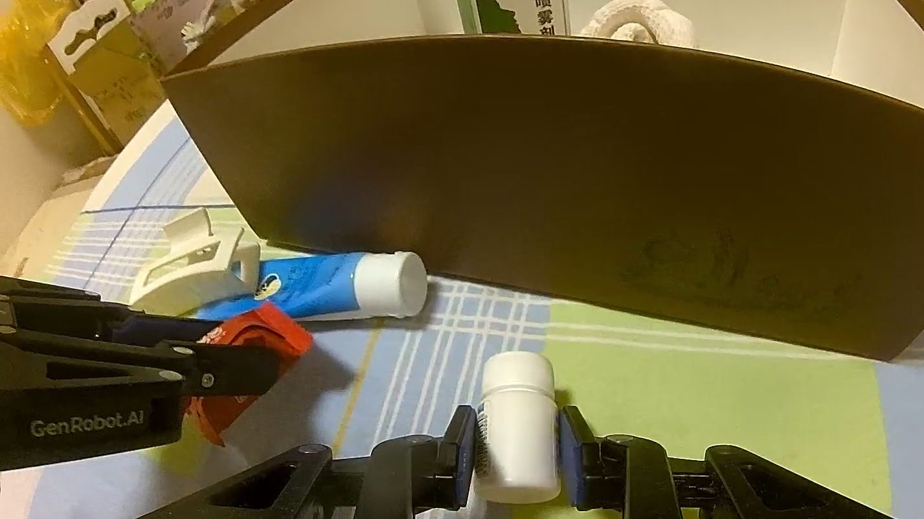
**Say the brown box at column 811, row 182 is blown rightward. Does it drift toward the edge or the middle of the image?**
the edge

**With one ping from a sonar on the camera, would it pick up the echo off the white pill bottle at column 516, row 463 after the one off the white cap at column 390, row 285?**
no

